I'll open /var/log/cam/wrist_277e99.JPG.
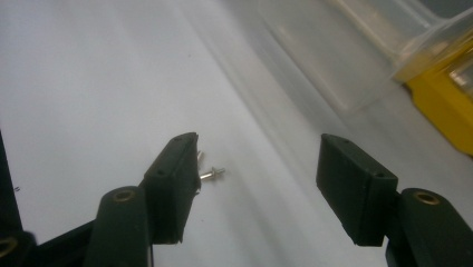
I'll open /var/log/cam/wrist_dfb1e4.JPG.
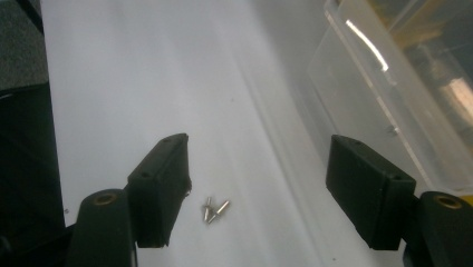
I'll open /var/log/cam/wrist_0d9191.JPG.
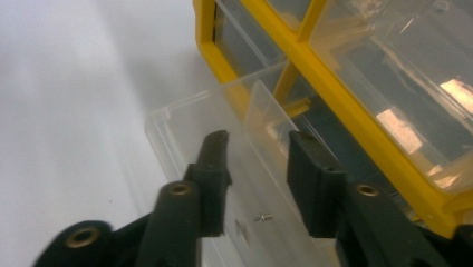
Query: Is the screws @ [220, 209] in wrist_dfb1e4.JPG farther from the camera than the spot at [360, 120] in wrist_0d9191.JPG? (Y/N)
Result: Y
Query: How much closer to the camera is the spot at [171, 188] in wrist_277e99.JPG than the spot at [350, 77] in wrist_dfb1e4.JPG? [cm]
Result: 8.4
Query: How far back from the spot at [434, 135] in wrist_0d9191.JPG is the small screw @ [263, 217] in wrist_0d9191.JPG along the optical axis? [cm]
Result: 10.5
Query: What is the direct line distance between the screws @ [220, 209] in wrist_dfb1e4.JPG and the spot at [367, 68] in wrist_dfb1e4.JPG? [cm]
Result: 13.3
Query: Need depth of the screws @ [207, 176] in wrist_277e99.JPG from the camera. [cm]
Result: 16.5
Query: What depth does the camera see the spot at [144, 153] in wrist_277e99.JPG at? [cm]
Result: 16.8
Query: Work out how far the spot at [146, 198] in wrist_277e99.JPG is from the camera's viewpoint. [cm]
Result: 6.7
